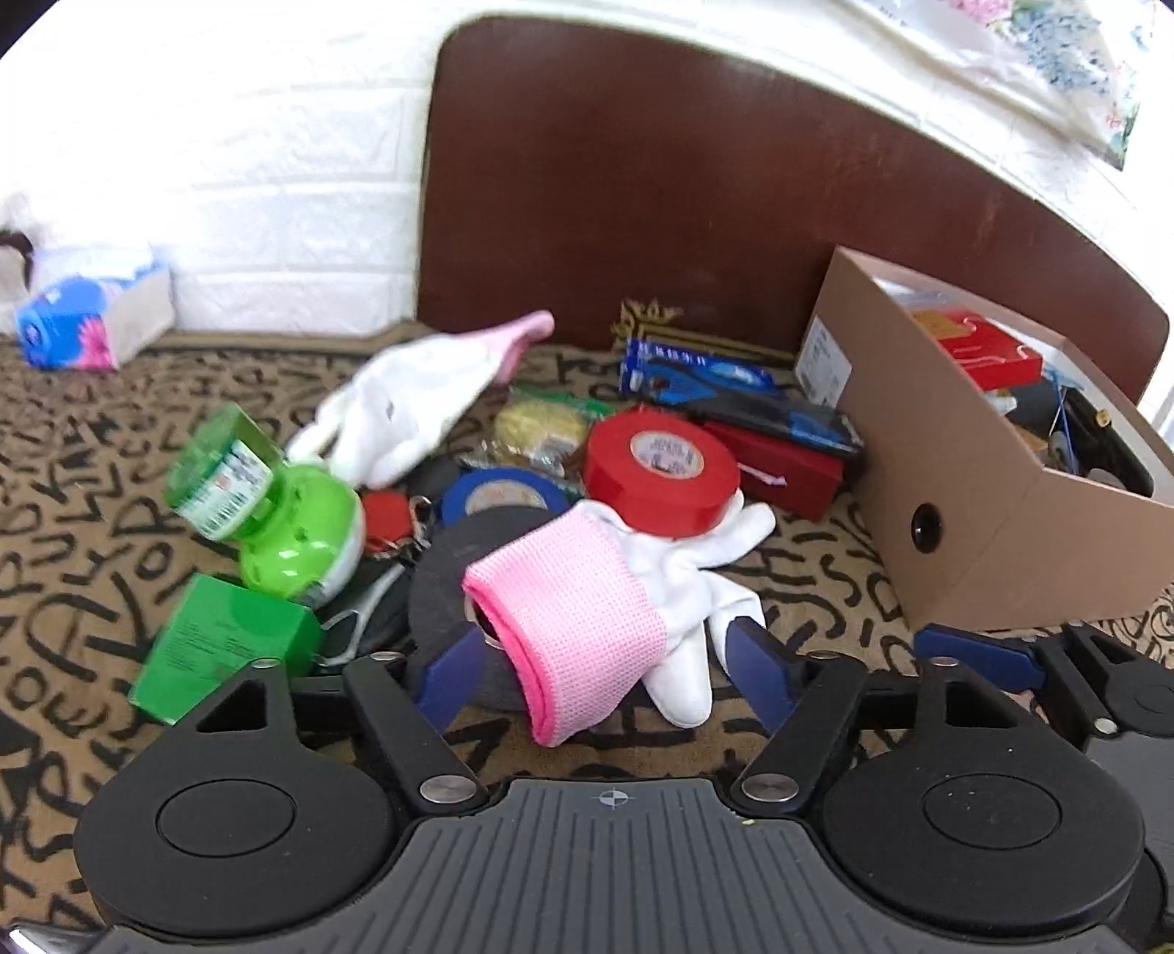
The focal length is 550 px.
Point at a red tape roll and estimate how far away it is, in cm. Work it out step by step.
Location: (662, 472)
Opposite edges: (587, 443), (726, 504)
Apparent size = √((726 − 587)² + (504 − 443)²) = 152 px
Physical size ≈ 7.0 cm
Distance from the camera = focal length × physical size / apparent size = 550 × 7.0 / 152 = 25.3 cm
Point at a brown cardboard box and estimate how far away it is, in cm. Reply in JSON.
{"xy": [1037, 544], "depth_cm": 20.7}
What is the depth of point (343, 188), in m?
0.331
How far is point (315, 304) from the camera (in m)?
0.389
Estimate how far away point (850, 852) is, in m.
0.044
